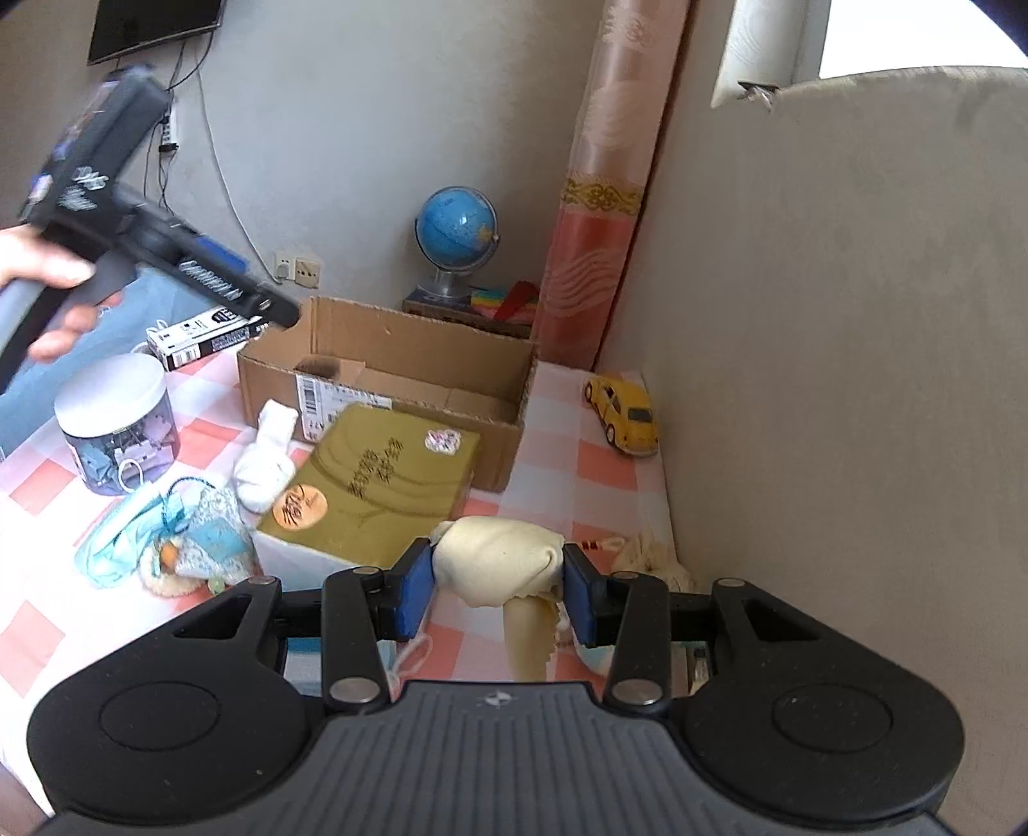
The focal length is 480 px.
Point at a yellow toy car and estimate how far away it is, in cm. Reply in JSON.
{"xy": [622, 408], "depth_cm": 43.4}
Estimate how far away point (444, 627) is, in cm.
25.9
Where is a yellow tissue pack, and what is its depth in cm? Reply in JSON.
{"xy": [383, 477], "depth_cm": 26.2}
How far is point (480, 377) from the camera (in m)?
0.446
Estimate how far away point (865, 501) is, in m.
0.157
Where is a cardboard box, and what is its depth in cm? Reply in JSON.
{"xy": [347, 352], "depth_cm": 45.4}
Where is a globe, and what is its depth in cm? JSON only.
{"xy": [455, 227], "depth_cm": 104.1}
